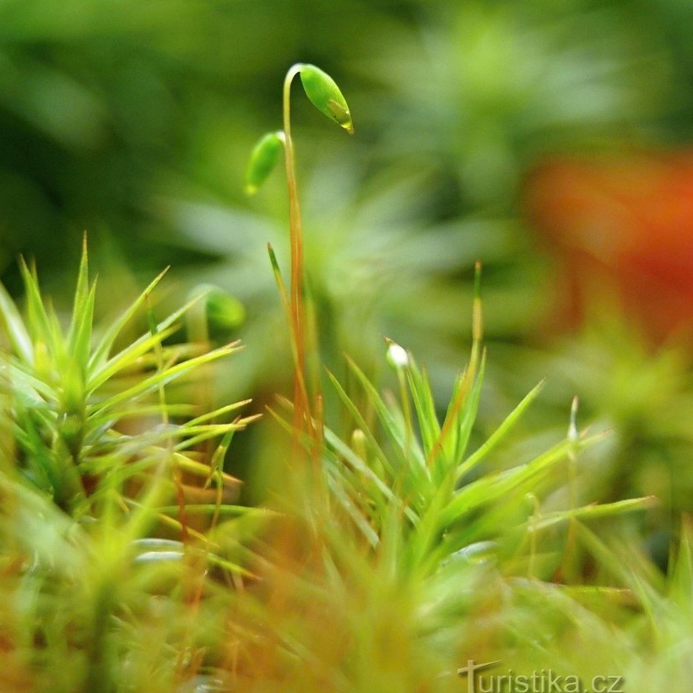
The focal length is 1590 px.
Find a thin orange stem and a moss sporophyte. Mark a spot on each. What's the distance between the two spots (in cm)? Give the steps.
Thin orange stem: at (295, 257), depth ≈ 6.8 cm
Moss sporophyte: at (256, 176), depth ≈ 7.3 cm
Gap across the image ≈ 0.4 cm
Depth gap = 7.3 - 6.8 = 0.5 cm
Straight-line distance = sqrt(gap across the image^2 + depth gap^2) = sqrt(0.4^2 + 0.5^2) = 0.6 cm
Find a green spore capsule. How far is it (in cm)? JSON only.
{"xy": [326, 95], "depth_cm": 6.9}
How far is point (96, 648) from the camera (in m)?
0.06
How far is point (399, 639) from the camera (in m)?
0.06
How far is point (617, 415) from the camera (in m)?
0.09
